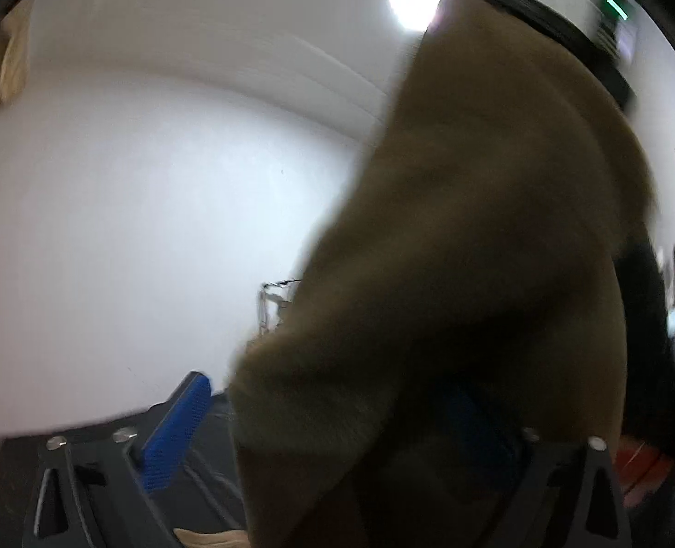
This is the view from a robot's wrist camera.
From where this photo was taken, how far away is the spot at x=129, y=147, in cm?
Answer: 138.6 centimetres
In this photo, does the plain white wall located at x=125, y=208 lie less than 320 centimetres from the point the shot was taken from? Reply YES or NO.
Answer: YES
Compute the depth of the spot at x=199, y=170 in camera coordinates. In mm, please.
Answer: 1815 millimetres
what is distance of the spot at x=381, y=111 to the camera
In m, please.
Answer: 2.832 metres
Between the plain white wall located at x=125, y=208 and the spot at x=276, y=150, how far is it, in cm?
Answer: 142.4 centimetres
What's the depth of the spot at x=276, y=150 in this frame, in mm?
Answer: 2368 millimetres
